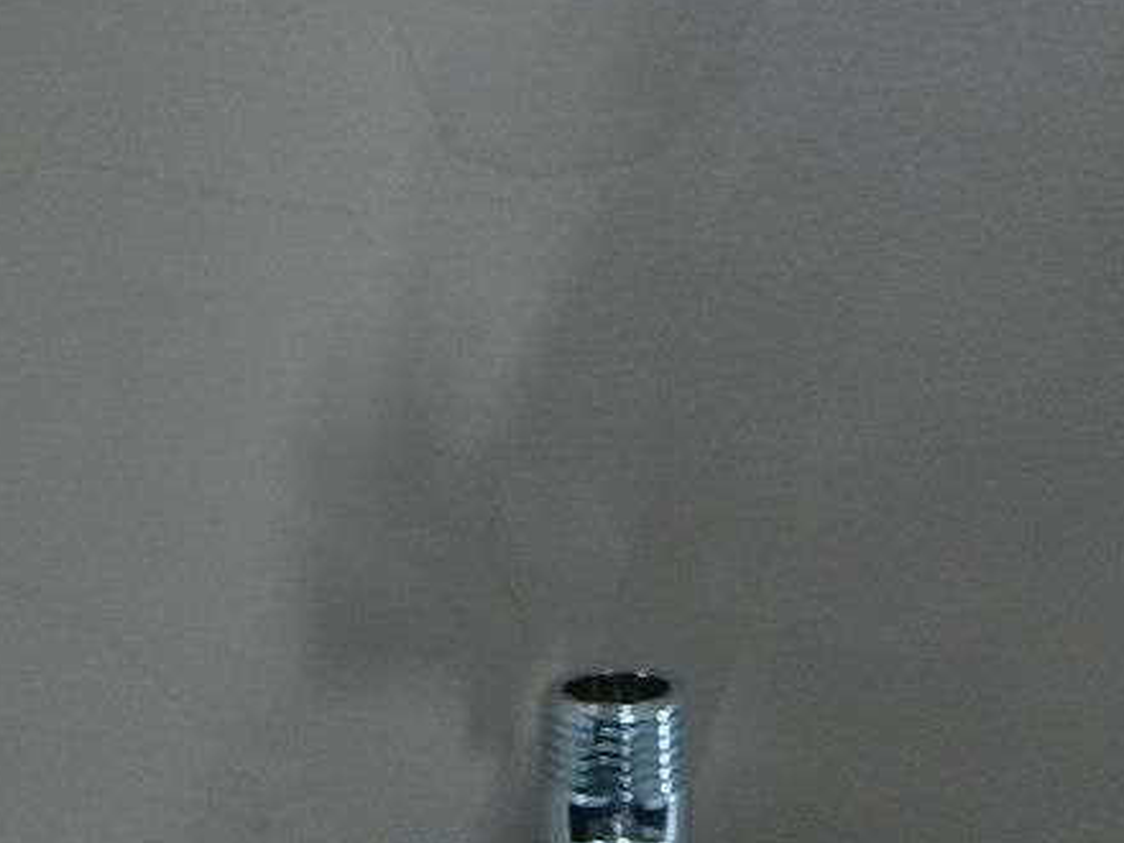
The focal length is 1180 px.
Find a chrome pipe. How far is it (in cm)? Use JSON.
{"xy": [614, 747], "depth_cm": 15.4}
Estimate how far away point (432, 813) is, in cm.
18.7
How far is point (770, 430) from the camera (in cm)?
19.0
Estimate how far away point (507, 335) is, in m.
0.19
